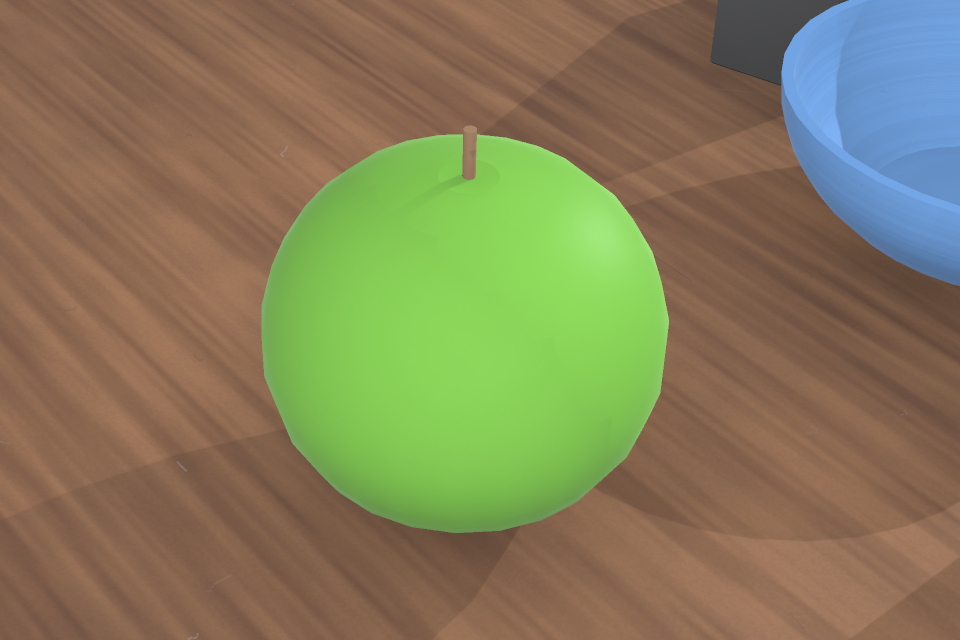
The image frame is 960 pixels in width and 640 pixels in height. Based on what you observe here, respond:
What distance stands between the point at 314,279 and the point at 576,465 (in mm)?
59

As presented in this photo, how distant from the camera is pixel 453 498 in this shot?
30.8 centimetres

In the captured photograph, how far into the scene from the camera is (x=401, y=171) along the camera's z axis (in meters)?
0.32

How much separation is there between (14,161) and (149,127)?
0.124 ft

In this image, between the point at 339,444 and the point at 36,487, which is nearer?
the point at 339,444

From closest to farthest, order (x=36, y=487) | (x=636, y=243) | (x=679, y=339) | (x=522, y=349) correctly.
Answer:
1. (x=522, y=349)
2. (x=636, y=243)
3. (x=36, y=487)
4. (x=679, y=339)

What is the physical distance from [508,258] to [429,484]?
0.04 metres

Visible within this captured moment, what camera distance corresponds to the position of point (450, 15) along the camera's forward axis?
0.52 metres

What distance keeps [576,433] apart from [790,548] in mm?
64

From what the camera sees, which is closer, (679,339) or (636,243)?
(636,243)

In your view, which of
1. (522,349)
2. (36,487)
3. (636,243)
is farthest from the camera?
(36,487)

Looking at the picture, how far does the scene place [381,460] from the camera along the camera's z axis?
30.5 centimetres

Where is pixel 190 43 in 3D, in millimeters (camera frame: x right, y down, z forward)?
(-86, -82, 497)

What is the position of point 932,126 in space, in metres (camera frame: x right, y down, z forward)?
(0.123, -0.053, 0.457)

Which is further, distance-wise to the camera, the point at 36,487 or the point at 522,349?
the point at 36,487

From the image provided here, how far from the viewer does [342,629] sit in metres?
0.32

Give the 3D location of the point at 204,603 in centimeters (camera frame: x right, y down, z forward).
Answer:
(-5.3, 5.5, 32.6)

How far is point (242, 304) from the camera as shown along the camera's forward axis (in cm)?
40.0

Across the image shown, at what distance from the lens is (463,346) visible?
0.29 metres

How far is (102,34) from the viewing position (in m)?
0.50

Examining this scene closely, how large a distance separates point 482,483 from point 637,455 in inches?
2.59

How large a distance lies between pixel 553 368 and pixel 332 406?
4.1cm

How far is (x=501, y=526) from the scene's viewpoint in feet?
1.05
